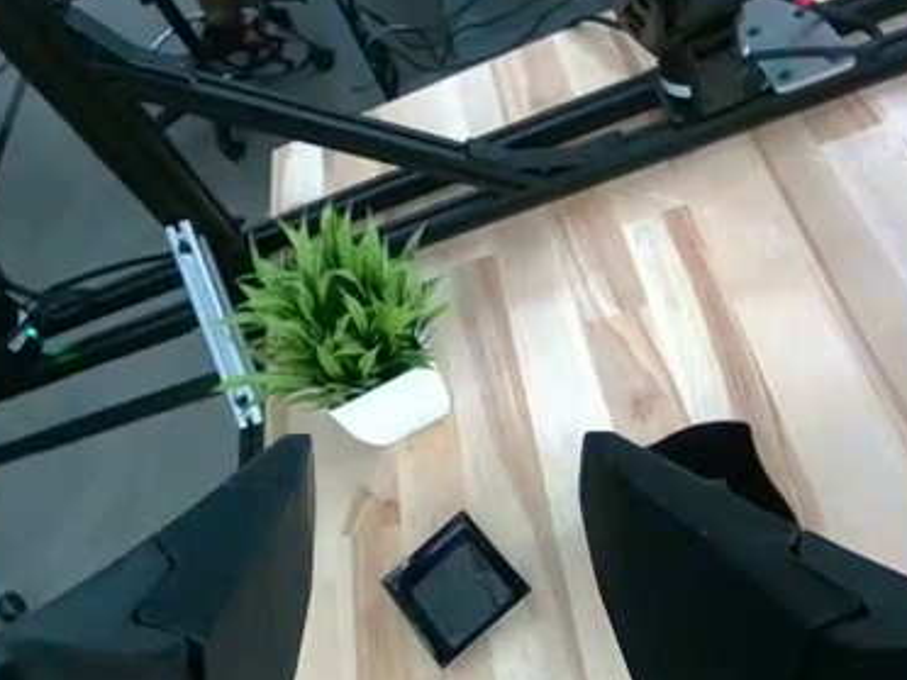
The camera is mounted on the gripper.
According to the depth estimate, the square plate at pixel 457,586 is 43 centimeters from the camera.
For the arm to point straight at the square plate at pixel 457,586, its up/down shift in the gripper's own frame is 22 centimeters down.
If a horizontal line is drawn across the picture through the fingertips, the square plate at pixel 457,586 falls below it.
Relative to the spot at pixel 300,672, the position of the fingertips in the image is higher.
